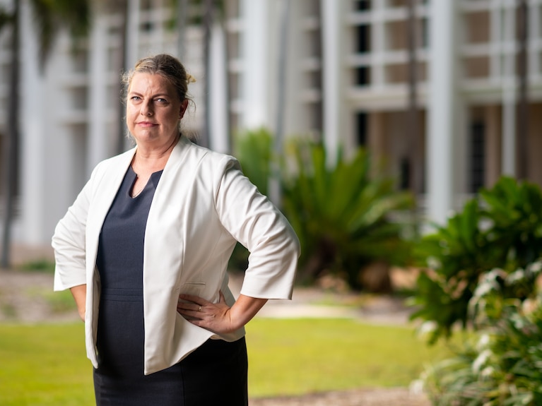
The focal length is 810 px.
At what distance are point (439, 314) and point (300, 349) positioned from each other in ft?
14.2

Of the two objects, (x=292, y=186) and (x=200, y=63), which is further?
(x=200, y=63)

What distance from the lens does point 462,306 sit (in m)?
6.07

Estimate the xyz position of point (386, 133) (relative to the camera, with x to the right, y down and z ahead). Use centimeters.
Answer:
(371, -222, 2605)

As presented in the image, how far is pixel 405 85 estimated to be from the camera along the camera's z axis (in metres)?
22.5

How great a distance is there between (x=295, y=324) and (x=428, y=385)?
6075 millimetres

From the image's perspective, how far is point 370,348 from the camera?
33.8 feet

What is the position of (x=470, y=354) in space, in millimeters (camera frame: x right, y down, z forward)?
(1573, 1199, 6431)

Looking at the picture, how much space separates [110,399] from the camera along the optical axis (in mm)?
3030

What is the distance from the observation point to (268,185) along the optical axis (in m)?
17.9

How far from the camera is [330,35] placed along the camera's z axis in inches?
891

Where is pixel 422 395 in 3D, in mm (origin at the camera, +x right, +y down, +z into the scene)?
(1296, 1648, 6980)

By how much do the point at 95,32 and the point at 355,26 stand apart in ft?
30.6

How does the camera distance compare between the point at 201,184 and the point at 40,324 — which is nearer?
the point at 201,184

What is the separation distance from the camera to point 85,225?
122 inches

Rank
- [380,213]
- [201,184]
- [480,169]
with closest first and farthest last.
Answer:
1. [201,184]
2. [380,213]
3. [480,169]

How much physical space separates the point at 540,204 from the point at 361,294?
34.2ft

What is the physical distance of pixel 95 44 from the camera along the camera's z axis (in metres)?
27.5

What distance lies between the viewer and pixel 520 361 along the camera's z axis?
560cm

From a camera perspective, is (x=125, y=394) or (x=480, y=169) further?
(x=480, y=169)

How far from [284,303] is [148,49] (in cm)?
1173

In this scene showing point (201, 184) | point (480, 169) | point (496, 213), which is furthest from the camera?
point (480, 169)

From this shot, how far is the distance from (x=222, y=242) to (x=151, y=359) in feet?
1.59
